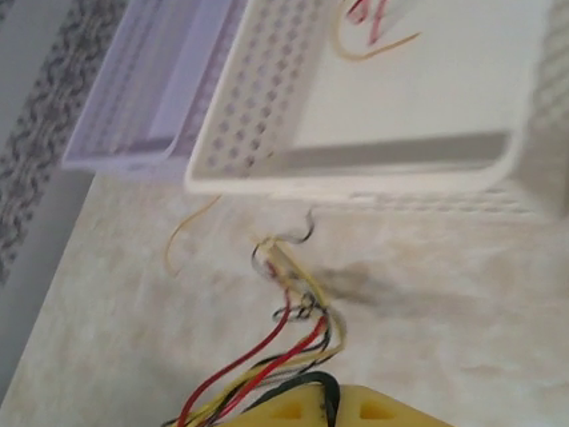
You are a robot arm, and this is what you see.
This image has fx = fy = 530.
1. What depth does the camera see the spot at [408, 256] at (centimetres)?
32 cm.
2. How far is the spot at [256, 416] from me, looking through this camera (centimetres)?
8 cm.
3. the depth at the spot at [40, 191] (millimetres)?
780 mm.
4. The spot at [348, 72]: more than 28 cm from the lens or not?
Yes.
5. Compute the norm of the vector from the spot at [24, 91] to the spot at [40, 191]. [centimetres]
14 cm.
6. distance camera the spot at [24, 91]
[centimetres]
76 cm.
